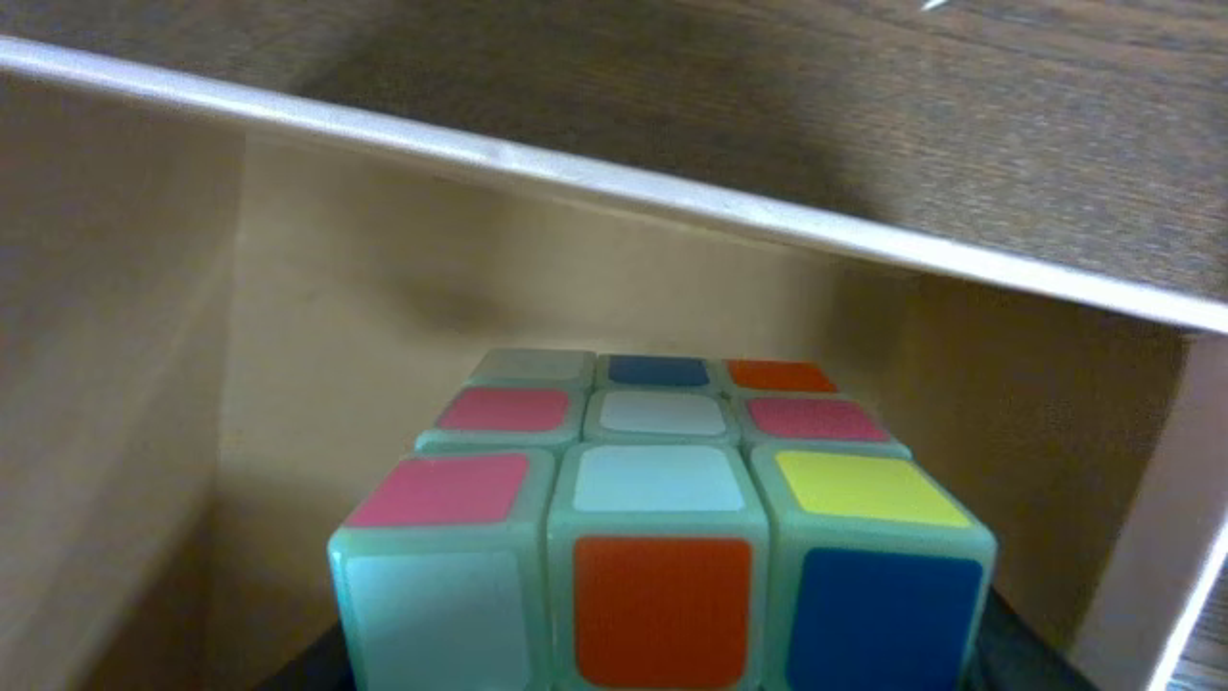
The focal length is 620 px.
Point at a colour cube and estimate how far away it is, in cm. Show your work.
Location: (634, 415)
Opposite edges: (586, 415), (732, 418)
Size in the image = √((732 − 586)² + (418 − 415)²) = 146 px
Real size ≈ 1.9 cm
Distance = focal length × real size ÷ size in the image = 620 × 1.9 ÷ 146 = 8.1 cm
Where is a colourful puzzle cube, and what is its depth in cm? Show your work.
Location: (885, 549)
Opposite edges: (772, 567), (991, 567)
Size in the image = 991 − 772 = 219 px
Real size ≈ 2.1 cm
Distance = focal length × real size ÷ size in the image = 620 × 2.1 ÷ 219 = 5.9 cm
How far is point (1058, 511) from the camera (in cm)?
8.9
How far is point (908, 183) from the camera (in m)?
0.157
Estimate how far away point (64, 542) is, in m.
0.139
